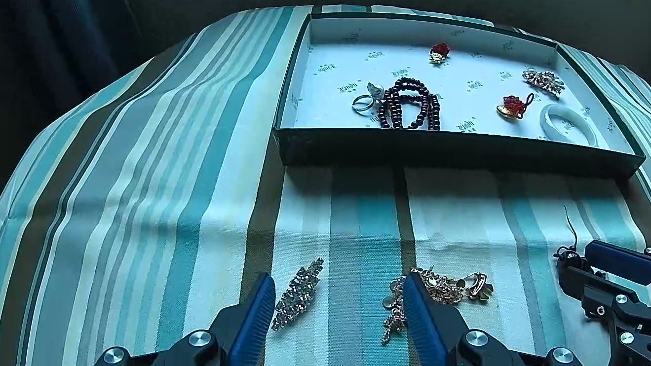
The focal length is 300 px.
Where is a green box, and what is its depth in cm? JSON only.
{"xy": [458, 155], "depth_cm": 19.2}
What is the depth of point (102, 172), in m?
0.22
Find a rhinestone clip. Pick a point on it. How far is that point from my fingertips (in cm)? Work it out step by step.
Where the fingertips would meet: pixel (338, 285), depth ≈ 13.1 cm
Rhinestone clip: pixel (298, 293), depth ≈ 15.2 cm
Ahead = object depth − fingertip depth = 15.2 − 13.1 = 2.1 cm
Right of the fingertips ≈ -2.1 cm
Down from the fingertips ≈ 1.0 cm
Total distance = √(ahead² + right² + down²) = √(2.1² + (-2.1)² + 1.0²) = 3.1 cm
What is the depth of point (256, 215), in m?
0.19
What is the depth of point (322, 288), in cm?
16.1
